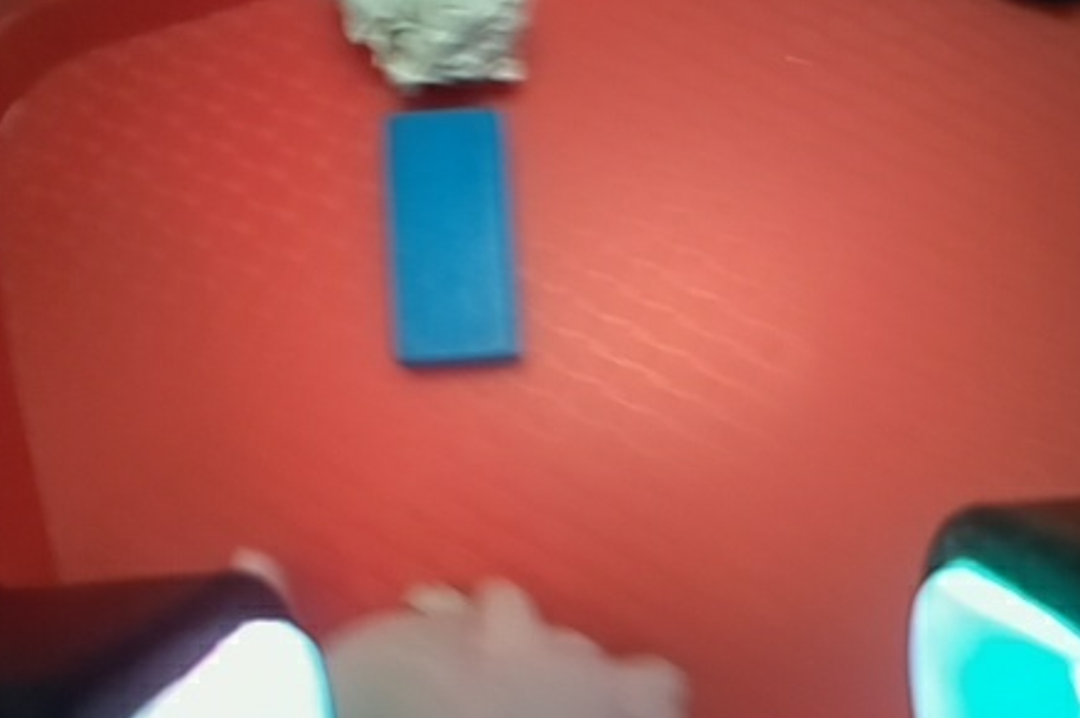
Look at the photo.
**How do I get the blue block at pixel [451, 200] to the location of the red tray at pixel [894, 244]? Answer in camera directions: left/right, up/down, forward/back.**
0.111 meters to the right, 0.008 meters down and 0.017 meters forward

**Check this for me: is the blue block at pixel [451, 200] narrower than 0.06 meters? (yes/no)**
Yes

